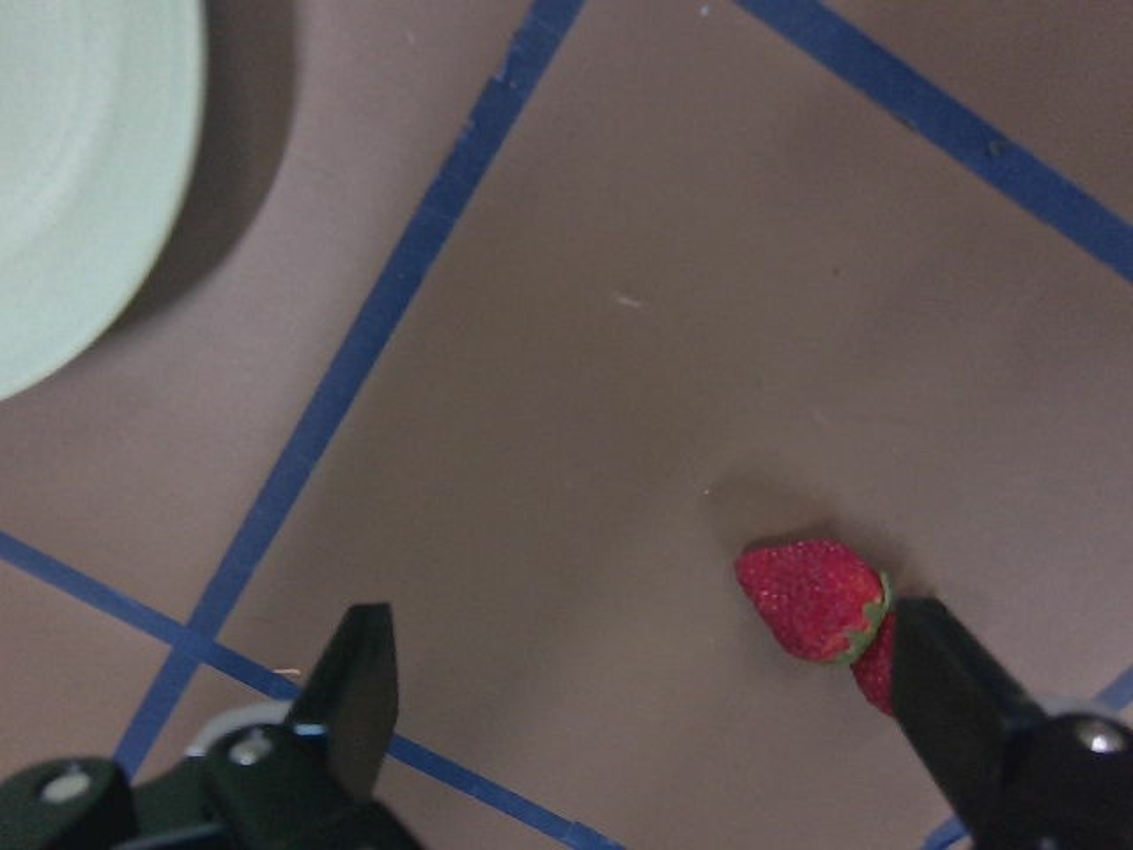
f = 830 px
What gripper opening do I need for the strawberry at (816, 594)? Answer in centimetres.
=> That'd be about 3.6 centimetres.
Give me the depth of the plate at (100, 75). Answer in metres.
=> Estimated at 0.185 metres.
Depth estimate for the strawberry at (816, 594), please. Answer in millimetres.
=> I'd say 208 millimetres.
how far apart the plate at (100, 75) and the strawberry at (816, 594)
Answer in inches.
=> My estimate is 8.2 inches.
